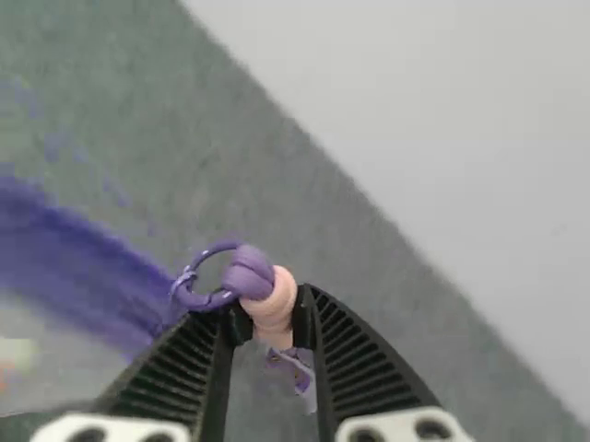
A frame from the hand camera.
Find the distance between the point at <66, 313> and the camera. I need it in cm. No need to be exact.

It's about 27 cm away.

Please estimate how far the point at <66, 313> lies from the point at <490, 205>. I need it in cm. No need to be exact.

Around 37 cm, point to point.

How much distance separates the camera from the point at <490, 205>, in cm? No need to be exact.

Estimated at 41 cm.

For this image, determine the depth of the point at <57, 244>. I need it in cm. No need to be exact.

It's about 28 cm away.

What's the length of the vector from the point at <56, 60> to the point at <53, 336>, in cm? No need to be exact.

About 23 cm apart.

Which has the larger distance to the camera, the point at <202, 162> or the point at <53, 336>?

The point at <202, 162>.

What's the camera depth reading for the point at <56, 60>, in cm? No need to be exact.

About 34 cm.

